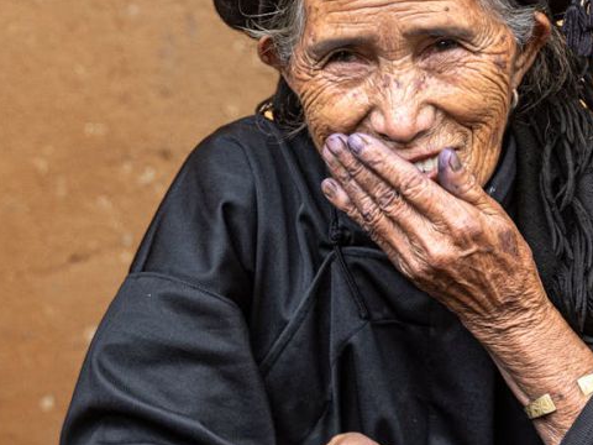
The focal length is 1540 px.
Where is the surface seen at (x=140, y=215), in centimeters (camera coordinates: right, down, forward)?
(-39, -2, 385)

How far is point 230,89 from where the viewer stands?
3.85m

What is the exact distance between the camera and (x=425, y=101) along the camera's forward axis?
253cm

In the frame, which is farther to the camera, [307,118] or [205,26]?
[205,26]

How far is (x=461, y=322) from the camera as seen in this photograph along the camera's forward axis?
8.81 feet

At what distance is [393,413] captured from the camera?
108 inches

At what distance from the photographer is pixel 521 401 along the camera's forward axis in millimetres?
2574

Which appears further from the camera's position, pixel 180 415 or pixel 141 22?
pixel 141 22

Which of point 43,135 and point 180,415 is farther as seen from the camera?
point 43,135

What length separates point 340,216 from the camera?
2.75 meters

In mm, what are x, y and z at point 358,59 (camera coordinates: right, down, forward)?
(104, -271, 2580)

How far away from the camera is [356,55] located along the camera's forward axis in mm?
2580

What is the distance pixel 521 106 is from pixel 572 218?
0.76 feet

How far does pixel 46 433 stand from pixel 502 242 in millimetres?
1806

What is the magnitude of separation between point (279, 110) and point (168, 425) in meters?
0.67

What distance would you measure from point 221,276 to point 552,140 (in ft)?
2.13

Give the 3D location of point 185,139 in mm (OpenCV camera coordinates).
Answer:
(-276, -208, 3841)

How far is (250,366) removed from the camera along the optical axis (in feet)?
8.76

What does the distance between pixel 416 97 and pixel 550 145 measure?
39 cm

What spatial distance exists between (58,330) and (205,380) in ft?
4.31

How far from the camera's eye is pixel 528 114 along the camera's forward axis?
2.87m
